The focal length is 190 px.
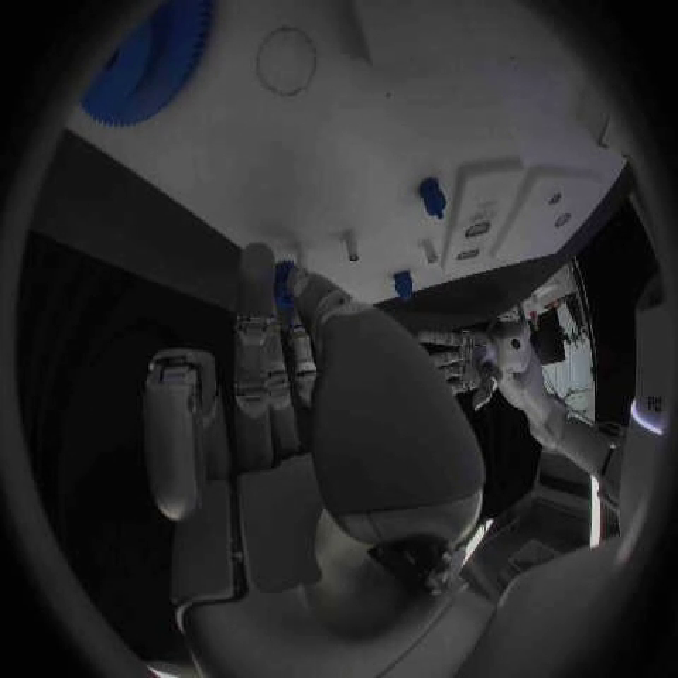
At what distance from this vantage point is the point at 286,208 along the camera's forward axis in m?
0.109

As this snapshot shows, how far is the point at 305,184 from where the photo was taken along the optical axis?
0.317 ft

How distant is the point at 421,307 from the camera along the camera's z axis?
0.338m

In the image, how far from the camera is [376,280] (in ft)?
0.702

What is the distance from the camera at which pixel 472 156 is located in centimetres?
7.8

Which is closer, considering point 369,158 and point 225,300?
point 369,158

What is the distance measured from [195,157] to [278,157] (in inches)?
1.70

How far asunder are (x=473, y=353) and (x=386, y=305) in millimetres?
196

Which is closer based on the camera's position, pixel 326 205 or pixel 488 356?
pixel 326 205

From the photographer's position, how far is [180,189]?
7.4 centimetres

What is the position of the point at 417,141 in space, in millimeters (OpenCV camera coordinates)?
(45, -85, 76)

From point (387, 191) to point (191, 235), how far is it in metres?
0.140

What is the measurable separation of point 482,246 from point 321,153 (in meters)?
0.177

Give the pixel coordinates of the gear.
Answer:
[140, 58]

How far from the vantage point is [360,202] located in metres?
0.115

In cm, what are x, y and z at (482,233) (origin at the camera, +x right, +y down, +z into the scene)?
(13.8, -7.7, 13.5)

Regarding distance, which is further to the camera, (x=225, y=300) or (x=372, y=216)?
(x=225, y=300)

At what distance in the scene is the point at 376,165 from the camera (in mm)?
91
